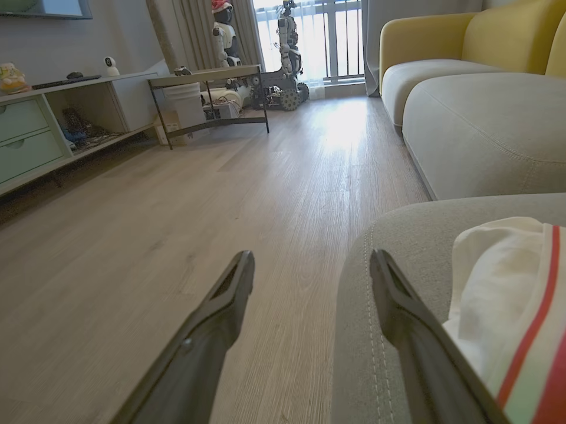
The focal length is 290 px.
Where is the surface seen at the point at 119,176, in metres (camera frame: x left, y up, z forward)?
(0.937, 0.202, 1.766)

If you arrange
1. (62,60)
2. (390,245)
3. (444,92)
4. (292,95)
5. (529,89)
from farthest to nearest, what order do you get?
1. (292,95)
2. (62,60)
3. (444,92)
4. (529,89)
5. (390,245)

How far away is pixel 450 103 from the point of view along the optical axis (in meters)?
0.828

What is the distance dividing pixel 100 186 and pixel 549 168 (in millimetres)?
1895

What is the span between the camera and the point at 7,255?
44.61 inches

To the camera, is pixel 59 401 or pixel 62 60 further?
pixel 62 60

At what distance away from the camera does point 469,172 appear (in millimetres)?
576

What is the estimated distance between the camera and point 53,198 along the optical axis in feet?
5.310

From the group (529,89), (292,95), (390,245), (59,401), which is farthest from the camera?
(292,95)

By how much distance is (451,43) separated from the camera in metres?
2.123

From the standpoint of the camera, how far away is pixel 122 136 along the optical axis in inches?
76.62

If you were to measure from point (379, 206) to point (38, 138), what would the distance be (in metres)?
1.641

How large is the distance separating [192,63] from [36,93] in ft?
6.533

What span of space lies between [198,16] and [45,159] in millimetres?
2335

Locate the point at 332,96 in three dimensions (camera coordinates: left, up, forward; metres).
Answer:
(-0.589, 1.365, 3.391)

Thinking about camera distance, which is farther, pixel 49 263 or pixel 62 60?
pixel 62 60

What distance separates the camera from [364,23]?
2.945m

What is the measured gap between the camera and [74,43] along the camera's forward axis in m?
2.030

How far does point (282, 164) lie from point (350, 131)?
2.198ft

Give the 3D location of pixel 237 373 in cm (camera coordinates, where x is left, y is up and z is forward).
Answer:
(8.6, -30.9, 56.8)

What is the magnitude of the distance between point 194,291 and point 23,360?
381mm

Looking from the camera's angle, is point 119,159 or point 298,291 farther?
point 119,159

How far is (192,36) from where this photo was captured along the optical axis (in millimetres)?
3112
